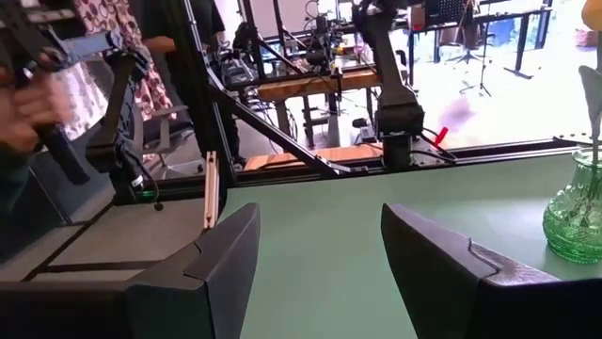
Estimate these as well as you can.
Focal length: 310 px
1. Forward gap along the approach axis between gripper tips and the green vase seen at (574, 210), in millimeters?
218 mm
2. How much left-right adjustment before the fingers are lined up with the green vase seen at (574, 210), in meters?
right: 0.309 m
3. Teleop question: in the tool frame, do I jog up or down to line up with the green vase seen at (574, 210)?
down
